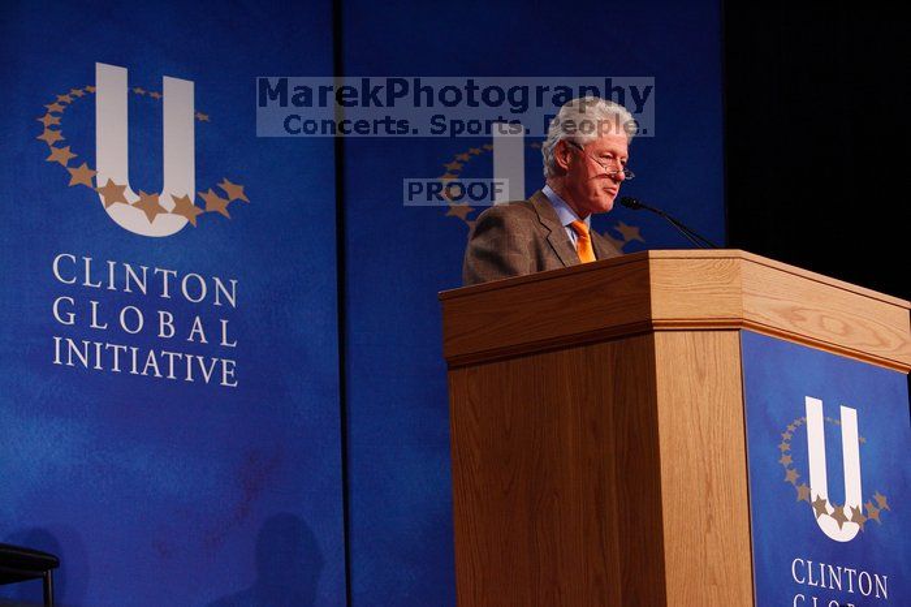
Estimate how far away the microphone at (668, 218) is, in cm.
692.6
